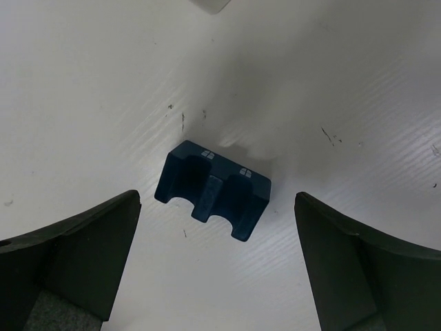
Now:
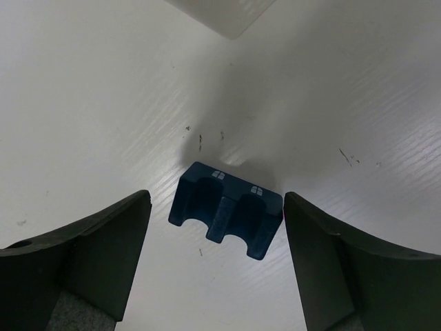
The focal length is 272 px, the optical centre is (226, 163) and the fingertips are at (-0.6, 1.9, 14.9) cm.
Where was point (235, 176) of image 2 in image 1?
[224, 157]
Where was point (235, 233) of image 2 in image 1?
[220, 214]
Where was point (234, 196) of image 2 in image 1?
[222, 176]
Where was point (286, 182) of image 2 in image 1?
[275, 165]
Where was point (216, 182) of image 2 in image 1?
[205, 161]
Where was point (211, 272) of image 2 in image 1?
[196, 252]
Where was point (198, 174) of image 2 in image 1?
[187, 151]
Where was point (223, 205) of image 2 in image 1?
[210, 185]
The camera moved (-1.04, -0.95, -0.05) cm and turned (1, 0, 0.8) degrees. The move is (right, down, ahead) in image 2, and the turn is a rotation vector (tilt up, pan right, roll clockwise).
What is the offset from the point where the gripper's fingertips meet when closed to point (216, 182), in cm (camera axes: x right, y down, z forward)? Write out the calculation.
Same point in image 1: (205, 161)
Lens distortion: small
With the camera's turn undone = (205, 161) rotated by (-1, 0, -0.8) degrees = (205, 166)
Shift in y = 166 - 182 = -16 px
Pixels from centre = 166 - 163 = 3 px
Depth = (focal length * move down - pixels from centre * move ahead) / shift = (272 * (-0.95) - 3 * (-0.05)) / (-16) = (-258.4 - (-0.15)) / (-16) = -258.25 / (-16) = 16.1 cm
Right of the camera = (x - centre x) * depth / focal length = (216 - 226) * 16.1 / 272 = -0.6 cm
Down from the camera = (y - centre y) * depth / focal length = (182 - 163) * 16.1 / 272 = 1.1 cm
Offset = (right, down, depth) - fingertips = (-0.6, 1.1, 16.1) - (-0.6, 1.9, 14.9) = (0.0, -0.8, 1.2) cm
Between the fingers? maybe
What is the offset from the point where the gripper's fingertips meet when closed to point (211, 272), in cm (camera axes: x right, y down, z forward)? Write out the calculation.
Same point in image 1: (196, 252)
Lens distortion: small
With the camera's turn undone = (196, 252) rotated by (-1, 0, -0.8) degrees = (197, 258)
Shift in x = 197 - 211 = -14 px
Pixels from centre = 197 - 226 = -29 px
Depth = (focal length * move right - pixels from centre * move ahead) / shift = (272 * (-1.04) - (-29) * (-0.05)) / (-14) = (-282.88 - 1.45) / (-14) = -284.33 / (-14) = 20.3 cm
Right of the camera = (x - centre x) * depth / focal length = (211 - 226) * 20.3 / 272 = -1.1 cm
Down from the camera = (y - centre y) * depth / focal length = (272 - 163) * 20.3 / 272 = 8.1 cm
Offset = (right, down, depth) - fingertips = (-1.1, 8.1, 20.3) - (-0.6, 1.9, 14.9) = (-0.5, 6.2, 5.4) cm
Between the fingers? no
